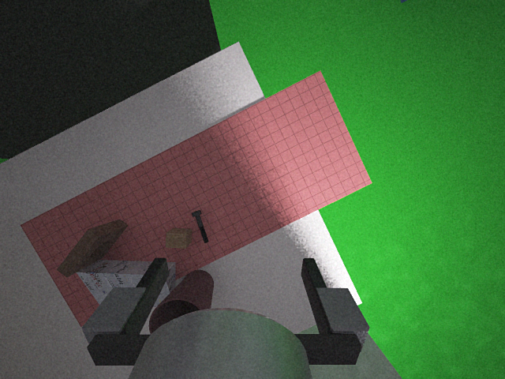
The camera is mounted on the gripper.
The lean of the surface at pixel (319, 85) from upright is 90 deg.
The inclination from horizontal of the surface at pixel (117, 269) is 89 deg.
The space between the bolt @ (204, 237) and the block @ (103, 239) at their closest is 13.6 centimeters.
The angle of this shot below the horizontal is 86 deg.
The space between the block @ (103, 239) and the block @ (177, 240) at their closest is 9.3 centimeters.
